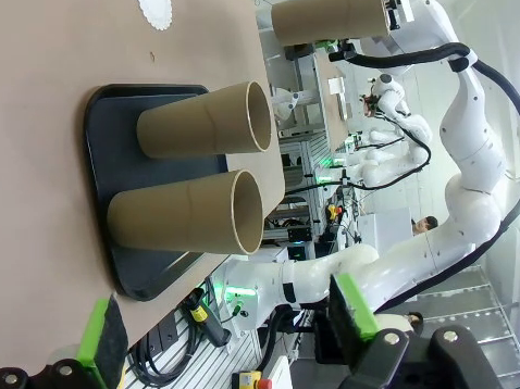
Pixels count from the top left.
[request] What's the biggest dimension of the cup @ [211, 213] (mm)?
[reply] 169 millimetres
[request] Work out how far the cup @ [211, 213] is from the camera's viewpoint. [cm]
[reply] 36 centimetres
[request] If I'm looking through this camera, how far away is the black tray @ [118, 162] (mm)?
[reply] 456 millimetres
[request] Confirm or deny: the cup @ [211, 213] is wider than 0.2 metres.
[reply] no
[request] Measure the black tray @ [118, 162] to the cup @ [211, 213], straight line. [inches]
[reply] 6 inches
